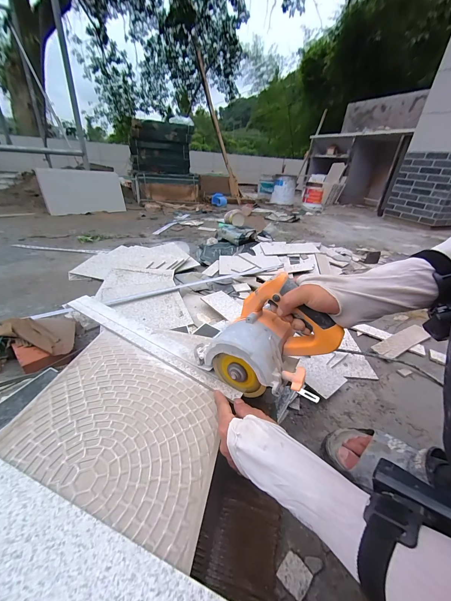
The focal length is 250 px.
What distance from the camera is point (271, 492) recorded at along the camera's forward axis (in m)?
0.266

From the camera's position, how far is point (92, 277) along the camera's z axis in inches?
40.46

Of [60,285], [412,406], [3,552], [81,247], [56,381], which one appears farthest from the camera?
[81,247]

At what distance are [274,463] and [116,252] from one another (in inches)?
46.23

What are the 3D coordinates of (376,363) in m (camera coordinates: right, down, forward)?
(0.437, 0.183, 0.716)

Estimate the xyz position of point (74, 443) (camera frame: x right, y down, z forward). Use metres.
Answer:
(-0.209, 0.198, 0.338)

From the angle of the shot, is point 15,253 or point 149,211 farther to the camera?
point 149,211

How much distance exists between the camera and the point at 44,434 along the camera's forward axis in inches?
13.62

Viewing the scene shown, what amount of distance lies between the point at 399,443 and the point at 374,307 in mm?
270

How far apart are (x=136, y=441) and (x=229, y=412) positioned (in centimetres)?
13.7

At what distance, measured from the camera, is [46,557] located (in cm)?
23.8

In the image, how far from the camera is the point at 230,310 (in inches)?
32.20

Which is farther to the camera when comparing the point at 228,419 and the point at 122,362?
the point at 122,362

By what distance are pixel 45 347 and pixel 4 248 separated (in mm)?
981

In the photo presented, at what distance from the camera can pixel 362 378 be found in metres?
0.650

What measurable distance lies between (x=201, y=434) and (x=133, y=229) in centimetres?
165.7

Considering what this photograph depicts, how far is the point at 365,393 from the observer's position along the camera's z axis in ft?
1.991

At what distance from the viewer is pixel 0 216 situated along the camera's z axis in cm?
159.8

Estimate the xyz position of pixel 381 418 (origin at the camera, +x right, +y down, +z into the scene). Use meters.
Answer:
(0.345, 0.260, 0.546)

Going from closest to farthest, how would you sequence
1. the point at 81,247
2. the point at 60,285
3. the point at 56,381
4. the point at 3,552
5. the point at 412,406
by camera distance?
the point at 3,552 < the point at 56,381 < the point at 412,406 < the point at 60,285 < the point at 81,247

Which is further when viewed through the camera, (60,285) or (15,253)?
(15,253)

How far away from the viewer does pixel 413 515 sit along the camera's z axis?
19.6 centimetres

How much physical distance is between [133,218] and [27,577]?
211.4cm
